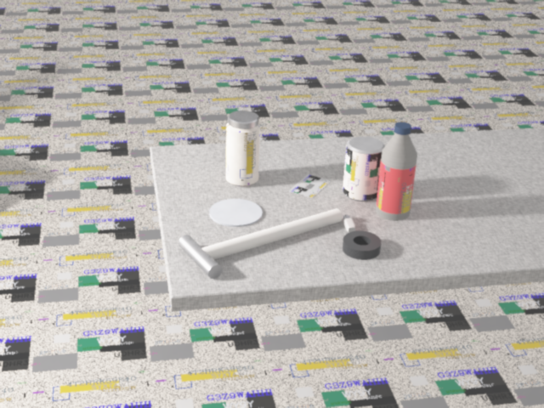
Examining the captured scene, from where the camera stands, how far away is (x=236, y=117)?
5.551 ft

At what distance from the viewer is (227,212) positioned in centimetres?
164.6

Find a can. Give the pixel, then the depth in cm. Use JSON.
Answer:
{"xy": [362, 168], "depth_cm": 166.9}

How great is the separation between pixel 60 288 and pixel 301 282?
59.72 inches

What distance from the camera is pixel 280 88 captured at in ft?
14.195

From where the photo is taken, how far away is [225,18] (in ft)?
17.364

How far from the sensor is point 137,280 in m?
2.838

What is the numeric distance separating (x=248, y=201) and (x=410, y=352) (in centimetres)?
108.1

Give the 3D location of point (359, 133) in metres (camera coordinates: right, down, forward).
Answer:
(0.390, -0.318, 3.899)

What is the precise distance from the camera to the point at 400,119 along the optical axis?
4.046m

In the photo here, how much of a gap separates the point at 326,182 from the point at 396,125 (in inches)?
9.51

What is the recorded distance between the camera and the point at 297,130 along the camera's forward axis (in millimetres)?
3900

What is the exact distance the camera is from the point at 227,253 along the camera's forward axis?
1.508 metres

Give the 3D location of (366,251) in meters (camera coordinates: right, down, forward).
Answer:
(0.165, 0.082, 1.516)

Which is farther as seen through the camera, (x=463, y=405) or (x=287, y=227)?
(x=463, y=405)

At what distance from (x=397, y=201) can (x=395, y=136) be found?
125mm

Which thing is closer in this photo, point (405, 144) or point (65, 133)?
point (405, 144)
